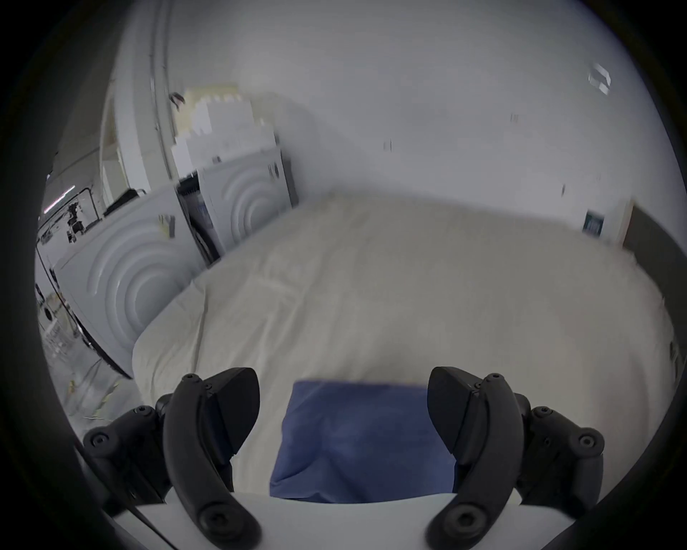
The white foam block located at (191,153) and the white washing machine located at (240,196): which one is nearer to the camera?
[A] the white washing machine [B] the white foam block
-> [B]
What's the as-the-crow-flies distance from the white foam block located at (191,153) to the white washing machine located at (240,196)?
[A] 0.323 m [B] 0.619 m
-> [A]
